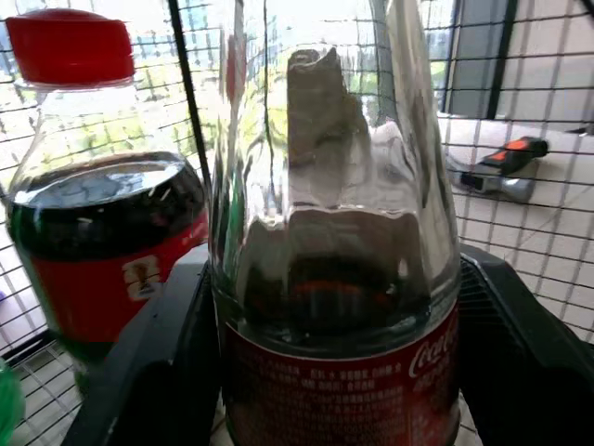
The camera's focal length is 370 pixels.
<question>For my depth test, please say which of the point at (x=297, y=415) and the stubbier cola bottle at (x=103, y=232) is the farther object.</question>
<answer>Of the point at (x=297, y=415) and the stubbier cola bottle at (x=103, y=232), the one sitting further away is the stubbier cola bottle at (x=103, y=232).</answer>
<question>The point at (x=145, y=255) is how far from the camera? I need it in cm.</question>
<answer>Along the camera's viewing axis, the point at (x=145, y=255) is 11.4 cm out.</answer>
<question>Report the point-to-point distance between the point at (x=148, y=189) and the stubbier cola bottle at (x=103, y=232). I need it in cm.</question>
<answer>The Euclidean distance from the point at (x=148, y=189) to the stubbier cola bottle at (x=103, y=232) measures 1.9 cm.</answer>
